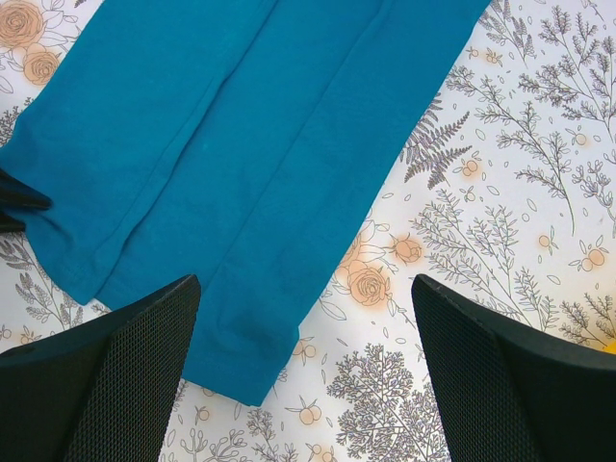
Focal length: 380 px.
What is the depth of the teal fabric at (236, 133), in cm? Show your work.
True span ~ 24.9 cm
Endpoints: (76, 43), (368, 207)
Apparent span = sqrt((368 - 76)**2 + (207 - 43)**2) = 335 px
Distance from the camera = focal length * true span / apparent span = 380 * 24.9 / 335 = 28.2 cm
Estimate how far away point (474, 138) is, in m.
0.292
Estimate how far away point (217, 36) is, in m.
0.289
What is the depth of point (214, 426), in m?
0.254
